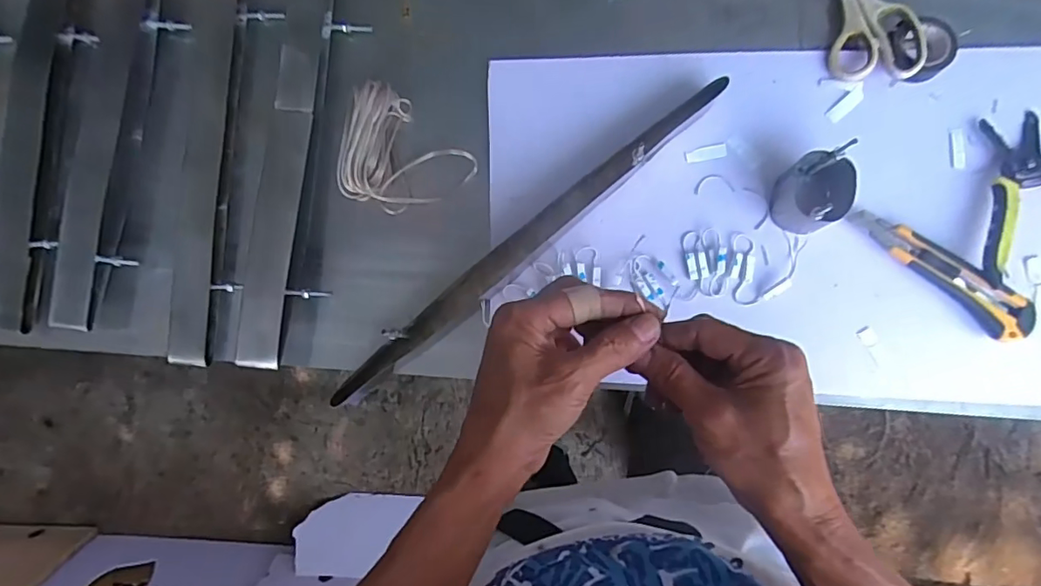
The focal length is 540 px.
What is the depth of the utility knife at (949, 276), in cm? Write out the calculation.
Opposite edges: (848, 217), (1034, 328)
Physical size parallel to the image plane ≈ 19.6 cm
Apparent size = √((1034 - 848)² + (328 - 217)²) = 217 px
Depth = focal length × physical size / apparent size = 540 × 19.6 / 217 = 48.8 cm
